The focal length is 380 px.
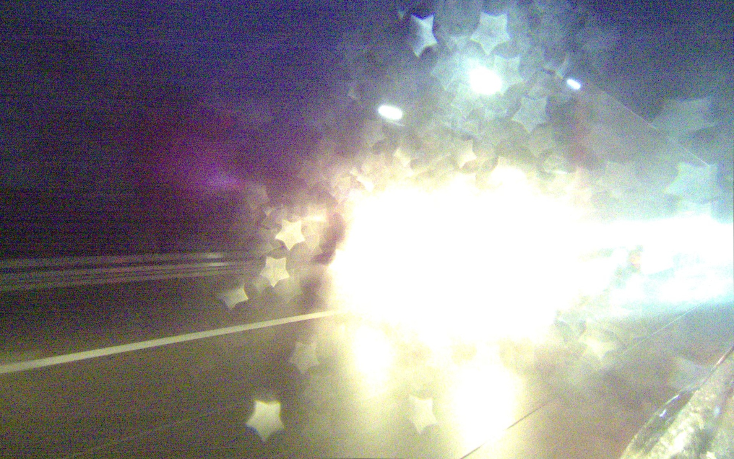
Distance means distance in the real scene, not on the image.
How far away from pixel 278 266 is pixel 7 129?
11.4m

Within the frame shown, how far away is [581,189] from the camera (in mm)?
6877

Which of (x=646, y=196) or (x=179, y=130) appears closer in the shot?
(x=646, y=196)

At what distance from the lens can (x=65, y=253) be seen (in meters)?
7.12

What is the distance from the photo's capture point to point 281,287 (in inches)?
367

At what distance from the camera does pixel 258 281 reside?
9.25 m

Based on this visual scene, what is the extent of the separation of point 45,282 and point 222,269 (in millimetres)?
3151

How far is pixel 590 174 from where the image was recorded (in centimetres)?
680

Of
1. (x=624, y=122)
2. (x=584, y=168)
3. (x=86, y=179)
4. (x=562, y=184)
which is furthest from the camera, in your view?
(x=86, y=179)

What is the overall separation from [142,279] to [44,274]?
155cm

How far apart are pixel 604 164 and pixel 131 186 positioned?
13030mm

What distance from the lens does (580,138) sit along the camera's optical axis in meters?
6.88

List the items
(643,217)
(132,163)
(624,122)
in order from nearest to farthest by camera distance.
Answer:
(624,122)
(643,217)
(132,163)

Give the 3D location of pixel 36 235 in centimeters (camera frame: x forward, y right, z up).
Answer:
(1077, -924, -27)

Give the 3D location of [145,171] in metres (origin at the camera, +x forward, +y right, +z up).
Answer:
(10.88, -6.20, 1.47)

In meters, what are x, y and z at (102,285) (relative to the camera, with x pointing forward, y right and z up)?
(7.36, -5.03, -1.12)

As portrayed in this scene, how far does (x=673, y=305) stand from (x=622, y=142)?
324 centimetres

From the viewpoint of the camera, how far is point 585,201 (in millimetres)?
6789

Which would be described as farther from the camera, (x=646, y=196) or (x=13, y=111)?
(x=13, y=111)

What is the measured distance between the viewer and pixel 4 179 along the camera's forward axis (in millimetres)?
10705

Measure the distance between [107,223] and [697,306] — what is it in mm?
14212

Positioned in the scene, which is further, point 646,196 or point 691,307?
point 646,196

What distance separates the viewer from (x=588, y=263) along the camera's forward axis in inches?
282
